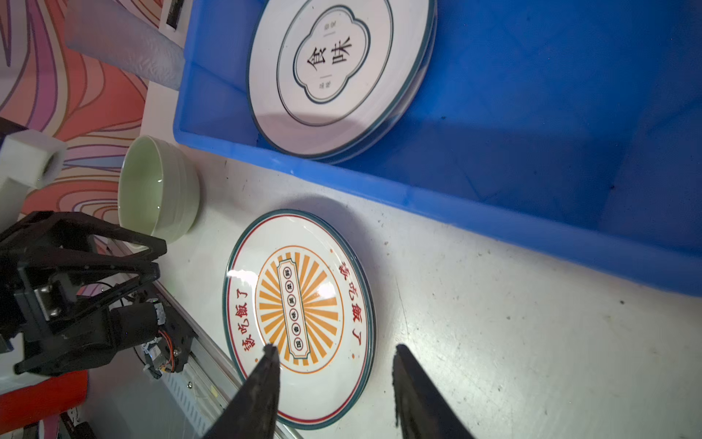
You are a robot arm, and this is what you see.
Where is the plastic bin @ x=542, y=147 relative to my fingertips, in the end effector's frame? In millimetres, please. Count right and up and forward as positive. +142, +53, +106
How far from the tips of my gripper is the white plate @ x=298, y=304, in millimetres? 179
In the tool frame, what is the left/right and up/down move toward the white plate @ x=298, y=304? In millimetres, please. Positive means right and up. -39, -109
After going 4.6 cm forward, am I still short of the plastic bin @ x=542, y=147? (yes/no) yes
